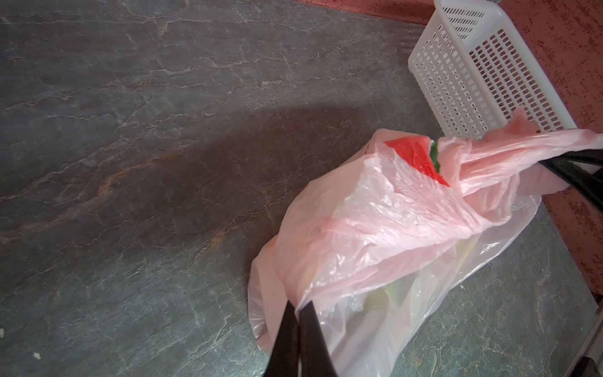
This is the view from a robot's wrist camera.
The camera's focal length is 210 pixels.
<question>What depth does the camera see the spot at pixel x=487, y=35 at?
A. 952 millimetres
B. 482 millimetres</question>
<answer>B</answer>
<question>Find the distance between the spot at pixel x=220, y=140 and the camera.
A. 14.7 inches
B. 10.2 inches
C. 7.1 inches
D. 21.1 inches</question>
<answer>B</answer>
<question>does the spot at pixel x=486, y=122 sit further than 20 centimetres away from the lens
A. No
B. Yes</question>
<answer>B</answer>
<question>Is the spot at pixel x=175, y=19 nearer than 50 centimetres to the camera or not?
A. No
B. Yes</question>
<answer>B</answer>
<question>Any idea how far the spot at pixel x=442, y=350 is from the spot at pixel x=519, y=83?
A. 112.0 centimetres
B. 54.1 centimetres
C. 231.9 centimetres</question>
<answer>B</answer>
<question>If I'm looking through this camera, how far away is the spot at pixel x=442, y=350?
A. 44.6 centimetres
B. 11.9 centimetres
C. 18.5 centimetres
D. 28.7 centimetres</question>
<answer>D</answer>
